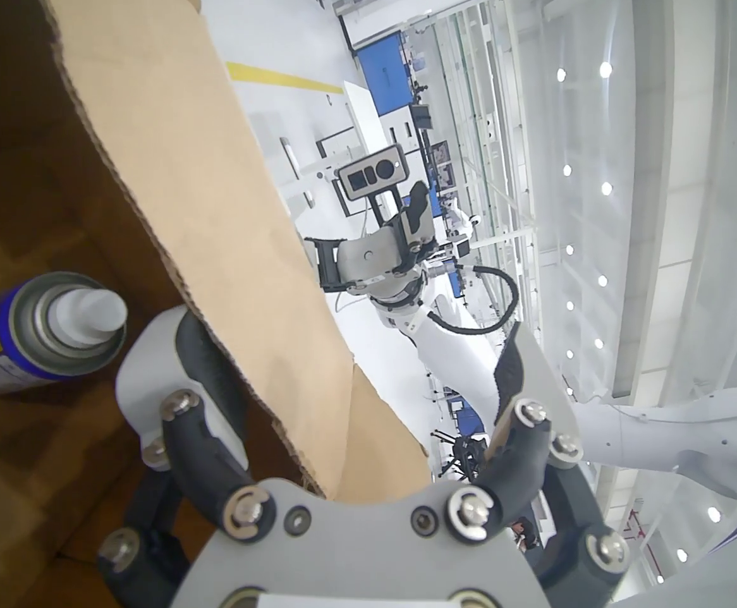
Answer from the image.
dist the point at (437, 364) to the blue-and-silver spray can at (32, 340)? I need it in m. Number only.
0.37
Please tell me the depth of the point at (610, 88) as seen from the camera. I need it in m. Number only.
4.33
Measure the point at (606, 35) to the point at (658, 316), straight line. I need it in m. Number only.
4.44
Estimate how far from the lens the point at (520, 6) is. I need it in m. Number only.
4.76
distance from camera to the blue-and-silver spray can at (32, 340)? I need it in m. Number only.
0.10
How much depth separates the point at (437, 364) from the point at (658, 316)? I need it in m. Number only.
4.49
